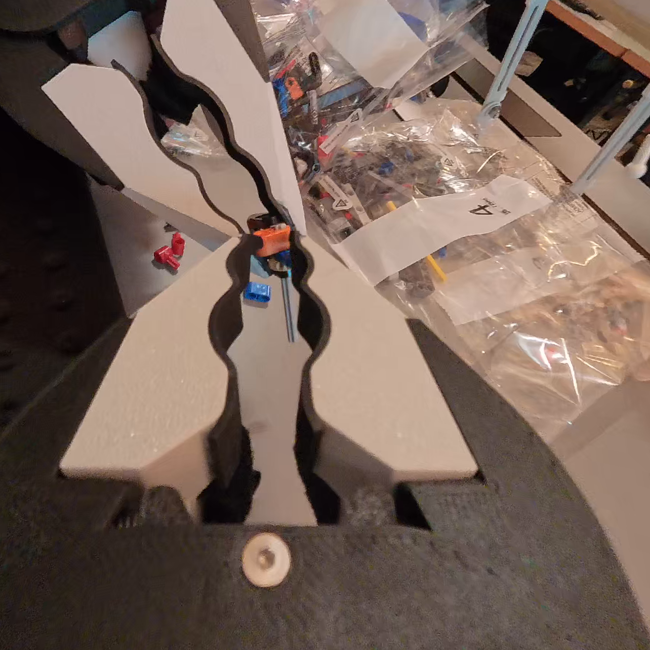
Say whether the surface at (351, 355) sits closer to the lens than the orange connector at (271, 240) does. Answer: yes
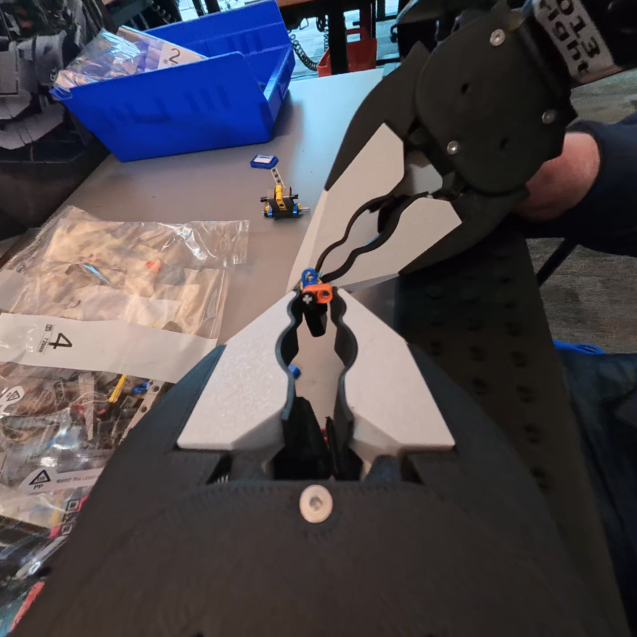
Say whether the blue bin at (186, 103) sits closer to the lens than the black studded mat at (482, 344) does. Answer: no
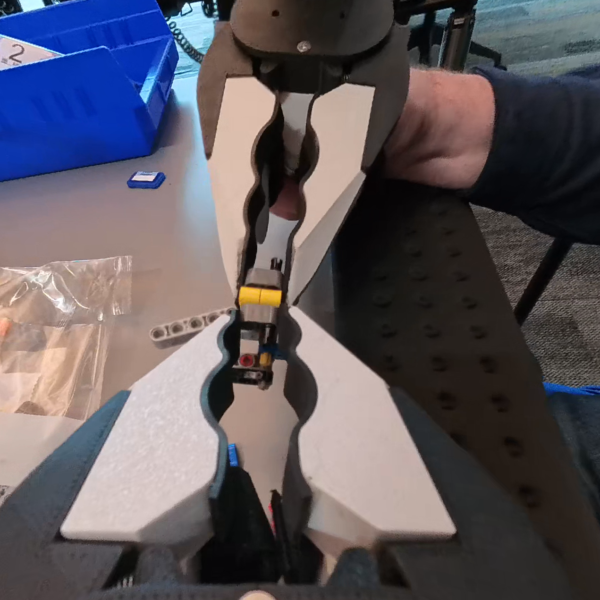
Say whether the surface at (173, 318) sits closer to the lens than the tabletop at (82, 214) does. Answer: yes
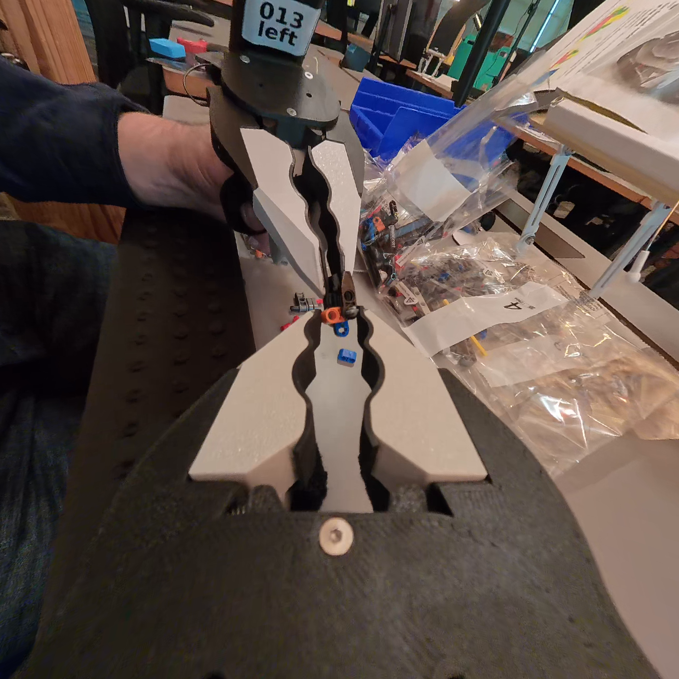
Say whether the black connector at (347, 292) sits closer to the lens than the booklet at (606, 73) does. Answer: yes
